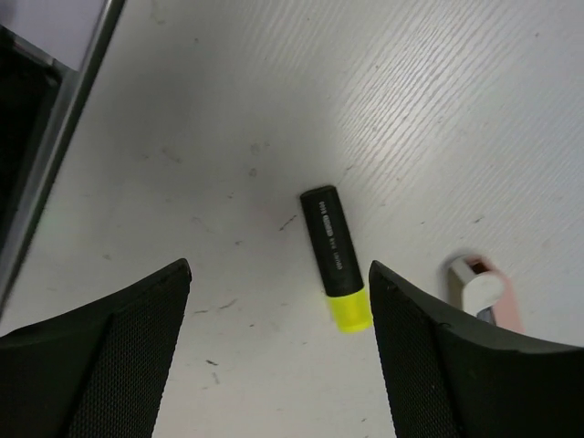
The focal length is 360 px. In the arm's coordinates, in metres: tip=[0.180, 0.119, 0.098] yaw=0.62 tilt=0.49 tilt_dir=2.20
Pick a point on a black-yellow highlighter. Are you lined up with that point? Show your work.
Black-yellow highlighter: at (348, 297)
Going straight down, the gripper lands at: (284, 196)
Offset right in the image ~ 0.043 m
Offset up in the image ~ -0.065 m
Image right, in the arm's axes = (cos(yaw), sin(yaw)) = (cos(0.62), sin(0.62)) = (0.814, 0.581)
Image up, in the arm's axes = (-sin(yaw), cos(yaw)) = (-0.581, 0.814)
Move = offset right * image right + offset up * image up = 0.043 * (0.814, 0.581) + (-0.065) * (-0.581, 0.814) = (0.073, -0.028) m
Goal = tip + move = (0.180, 0.119) + (0.073, -0.028) = (0.253, 0.091) m
Length of the move = sqrt(0.073**2 + (-0.028)**2) = 0.078 m
Lined up (within 0.02 m)? 0.078 >= 0.02, so no
